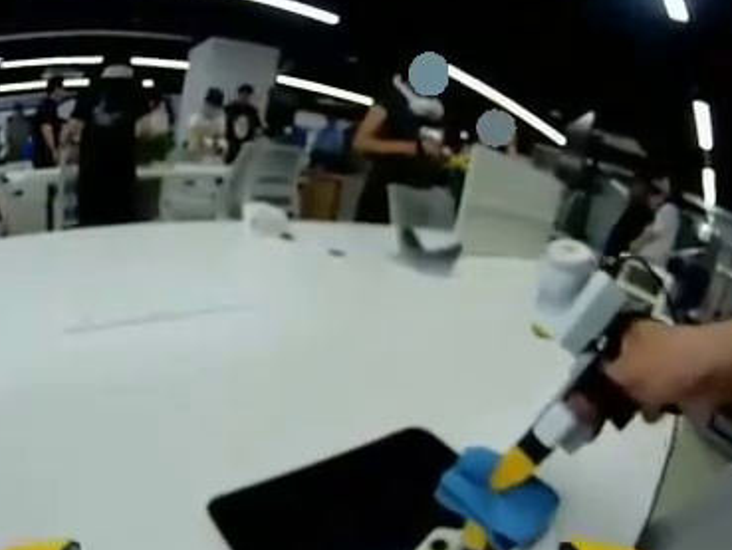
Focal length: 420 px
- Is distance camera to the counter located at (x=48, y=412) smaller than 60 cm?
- yes
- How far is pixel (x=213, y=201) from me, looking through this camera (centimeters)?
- roughly 281.4 cm
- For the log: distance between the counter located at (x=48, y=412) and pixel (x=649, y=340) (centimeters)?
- roughly 50.3 cm
